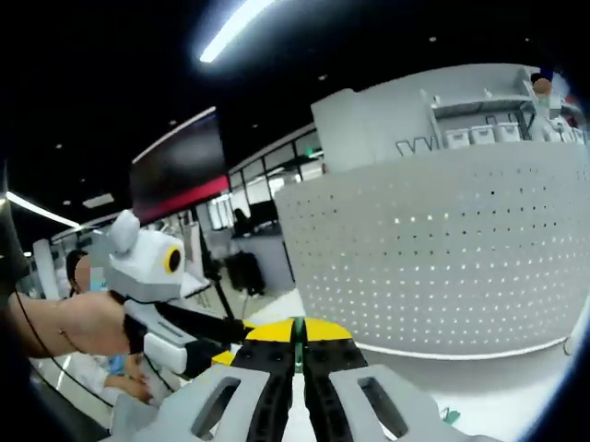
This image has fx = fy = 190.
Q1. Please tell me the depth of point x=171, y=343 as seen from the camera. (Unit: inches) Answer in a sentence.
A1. The depth of point x=171, y=343 is 3.9 in.

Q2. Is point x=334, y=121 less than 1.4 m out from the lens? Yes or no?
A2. no

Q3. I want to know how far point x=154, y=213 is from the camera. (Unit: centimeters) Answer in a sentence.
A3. The z-distance from the camera to point x=154, y=213 is 69.1 cm.

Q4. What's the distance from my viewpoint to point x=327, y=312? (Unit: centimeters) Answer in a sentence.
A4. The estimated depth of point x=327, y=312 from the camera is 40.5 cm.

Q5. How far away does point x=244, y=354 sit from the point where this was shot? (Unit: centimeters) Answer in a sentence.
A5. From the viewpoint of this photo, point x=244, y=354 is 6.5 cm away.

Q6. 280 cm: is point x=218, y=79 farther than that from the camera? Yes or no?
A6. no

